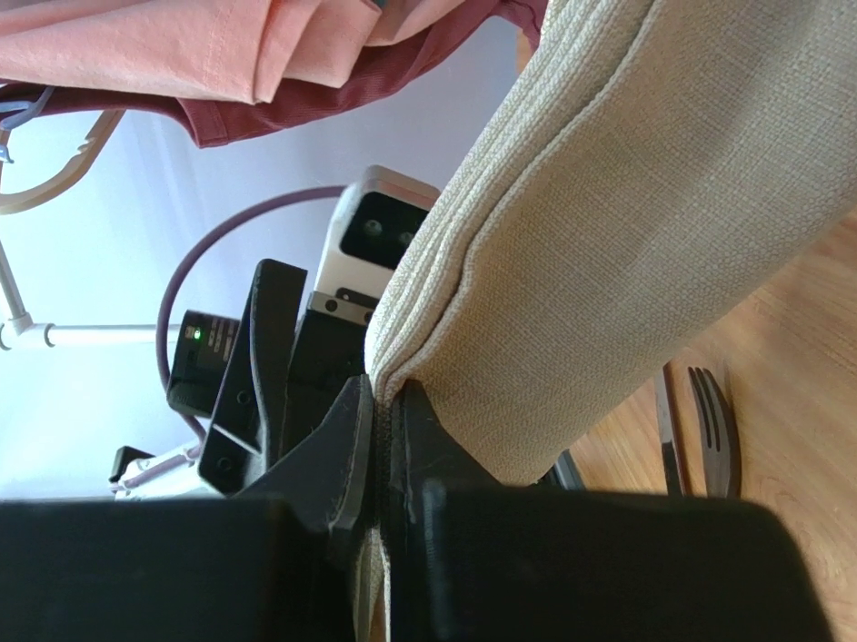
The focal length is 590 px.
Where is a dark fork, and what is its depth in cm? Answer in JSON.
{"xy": [717, 419], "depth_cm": 23.8}
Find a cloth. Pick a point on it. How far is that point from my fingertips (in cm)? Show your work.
Where the fingertips would meet: pixel (378, 392), depth ~ 14.9 cm
Cloth: pixel (704, 121), depth ~ 11.8 cm
Ahead = object depth - fingertip depth = 11.8 - 14.9 = -3.1 cm
Right of the fingertips ~ 6.7 cm
Down from the fingertips ~ -5.9 cm
Distance = sqrt(ahead**2 + right**2 + down**2) = sqrt((-3.1)**2 + 6.7**2 + (-5.9)**2) = 9.5 cm
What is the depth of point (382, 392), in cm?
13.2
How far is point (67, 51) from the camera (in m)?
0.325
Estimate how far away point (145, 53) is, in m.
0.317
